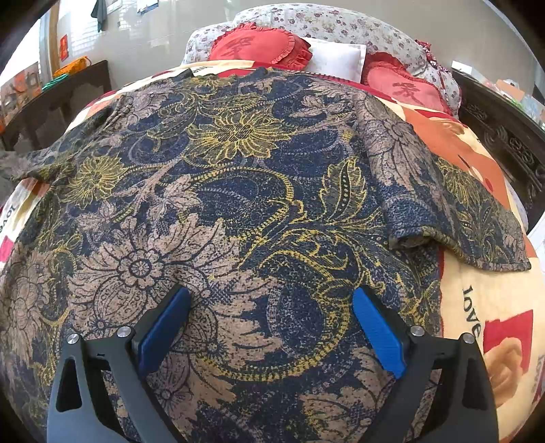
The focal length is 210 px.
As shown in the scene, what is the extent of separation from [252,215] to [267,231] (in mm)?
16

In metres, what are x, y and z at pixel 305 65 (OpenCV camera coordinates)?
(0.102, -0.512, 0.509)

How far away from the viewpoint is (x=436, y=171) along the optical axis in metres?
0.17

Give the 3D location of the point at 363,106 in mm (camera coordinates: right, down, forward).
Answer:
(82, -109, 153)

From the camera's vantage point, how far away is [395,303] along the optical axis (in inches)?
3.89

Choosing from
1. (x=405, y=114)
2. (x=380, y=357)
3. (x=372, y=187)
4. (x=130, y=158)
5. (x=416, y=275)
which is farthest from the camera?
(x=405, y=114)

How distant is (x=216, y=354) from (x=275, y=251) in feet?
0.21

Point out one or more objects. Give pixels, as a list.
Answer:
- lifted sleeve (31, 164)

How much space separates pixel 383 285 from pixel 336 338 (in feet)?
0.14

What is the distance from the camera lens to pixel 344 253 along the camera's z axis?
120mm

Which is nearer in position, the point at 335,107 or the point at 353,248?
the point at 353,248

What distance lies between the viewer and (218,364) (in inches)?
3.23

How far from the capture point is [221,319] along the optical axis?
9.6 cm

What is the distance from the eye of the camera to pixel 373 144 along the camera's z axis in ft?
0.45

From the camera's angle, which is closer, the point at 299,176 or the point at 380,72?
the point at 299,176

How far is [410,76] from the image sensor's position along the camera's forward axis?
553 mm

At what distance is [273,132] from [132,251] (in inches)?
6.02

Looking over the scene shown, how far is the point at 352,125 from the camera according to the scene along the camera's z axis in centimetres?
17.3
